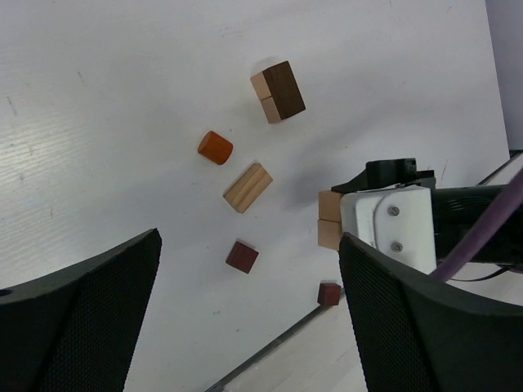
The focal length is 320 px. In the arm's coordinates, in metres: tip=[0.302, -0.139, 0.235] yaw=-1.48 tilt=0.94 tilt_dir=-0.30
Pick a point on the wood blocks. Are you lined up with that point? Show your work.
Wood blocks: at (248, 186)
Going straight down, the gripper lands at: (160, 206)
Offset right in the image ≈ 0.100 m
Offset up in the image ≈ 0.023 m
Image right, in the arm's axes = (cos(yaw), sin(yaw)) = (cos(-1.48), sin(-1.48)) = (0.091, -0.996)
Image up, in the arm's axes = (-sin(yaw), cos(yaw)) = (0.996, 0.091)
Move = offset right × image right + offset up × image up = 0.100 × (0.091, -0.996) + 0.023 × (0.996, 0.091) = (0.032, -0.098) m
New position = tip + move = (0.302, -0.139) + (0.032, -0.098) = (0.334, -0.237) m
Distance to move = √(0.032² + (-0.098)²) = 0.103 m
Lined up (within 0.02 m)? 0.103 ≥ 0.02, so no
